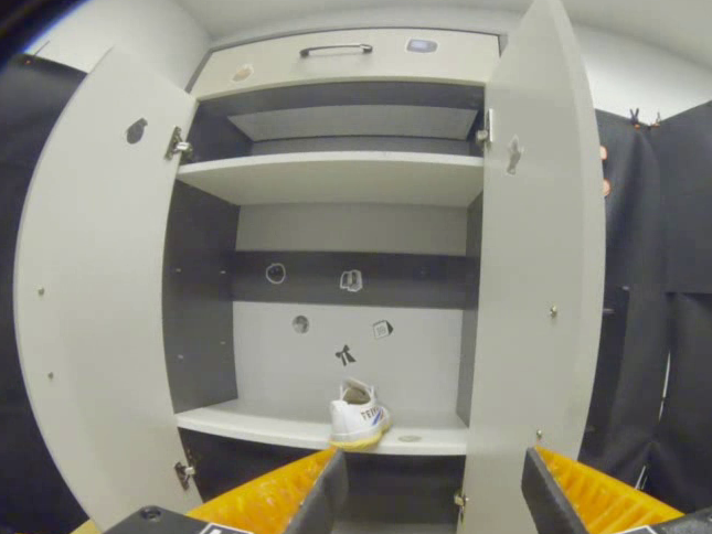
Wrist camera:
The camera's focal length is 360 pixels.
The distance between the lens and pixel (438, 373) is 63cm.
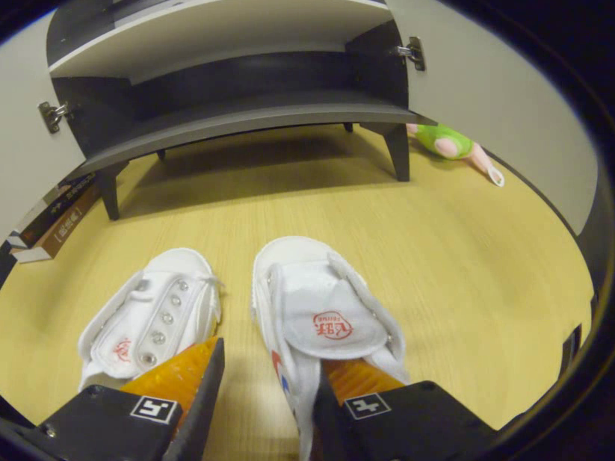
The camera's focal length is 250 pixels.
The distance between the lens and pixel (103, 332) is 9cm.
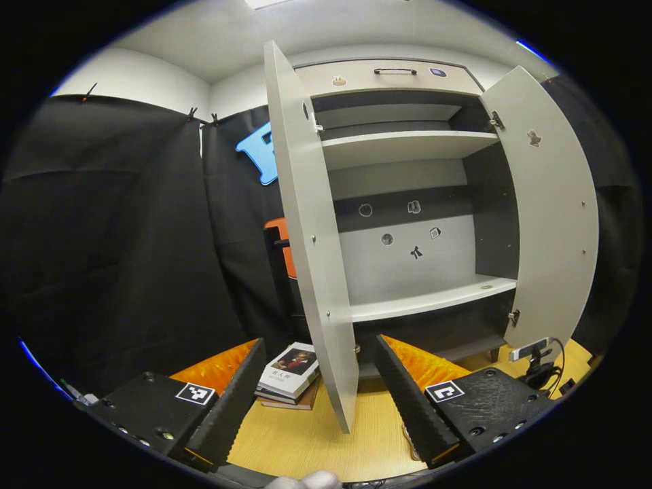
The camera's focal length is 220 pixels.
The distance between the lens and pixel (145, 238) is 60cm.
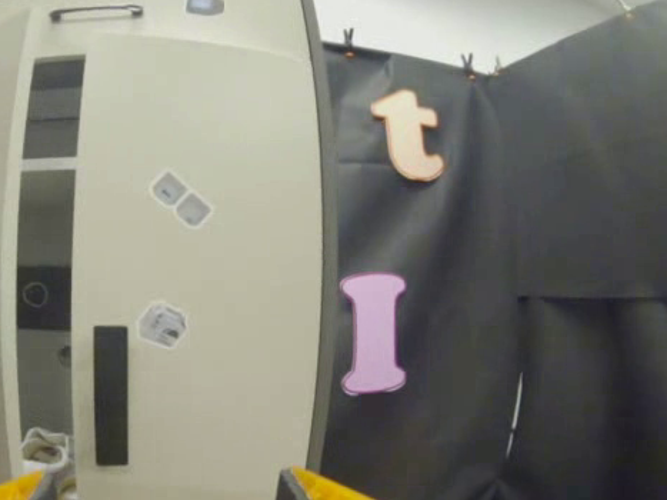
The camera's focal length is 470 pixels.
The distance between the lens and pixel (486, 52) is 136cm.
